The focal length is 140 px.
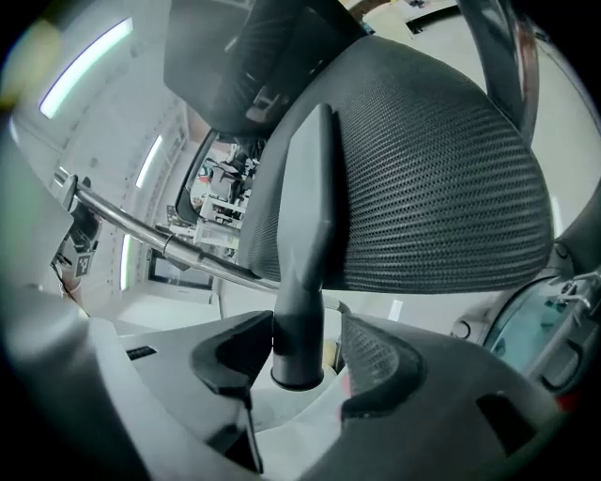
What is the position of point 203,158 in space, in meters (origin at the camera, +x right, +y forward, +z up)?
(-0.316, 0.358, 0.270)

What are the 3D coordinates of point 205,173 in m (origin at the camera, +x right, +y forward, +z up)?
(-1.629, 1.967, 1.171)

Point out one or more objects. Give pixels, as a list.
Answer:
- dark nozzle [310, 206]

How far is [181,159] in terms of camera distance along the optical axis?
3821mm

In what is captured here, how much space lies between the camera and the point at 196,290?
14.831 feet

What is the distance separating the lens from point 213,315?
375.5cm

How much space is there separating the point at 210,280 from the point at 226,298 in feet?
5.256

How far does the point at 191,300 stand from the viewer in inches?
157.87

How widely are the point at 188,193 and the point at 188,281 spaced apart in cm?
601.4

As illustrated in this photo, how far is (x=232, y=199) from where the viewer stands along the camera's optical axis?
2078 mm

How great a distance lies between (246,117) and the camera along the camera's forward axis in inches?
13.16

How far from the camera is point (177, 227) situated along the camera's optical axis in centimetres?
148.9

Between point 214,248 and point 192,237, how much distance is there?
3823mm

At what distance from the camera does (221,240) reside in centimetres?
197.0
